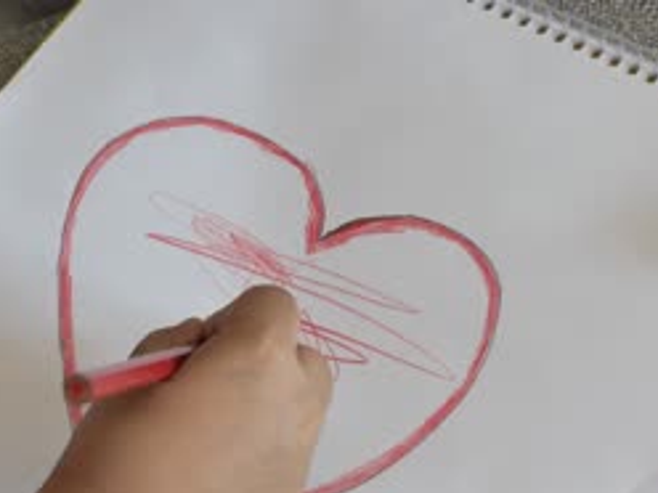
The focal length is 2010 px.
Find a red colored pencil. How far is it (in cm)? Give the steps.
Location: (126, 375)
Opposite edges: (65, 393), (195, 348)
Size in pixels = √((195 − 65)² + (393 − 348)²) = 138 px
True size ≈ 3.6 cm
Distance = focal length × true size / size in pixels = 2010 × 3.6 / 138 = 52.4 cm
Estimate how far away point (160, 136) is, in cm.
63.6
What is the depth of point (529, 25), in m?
0.63
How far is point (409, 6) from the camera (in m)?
0.64
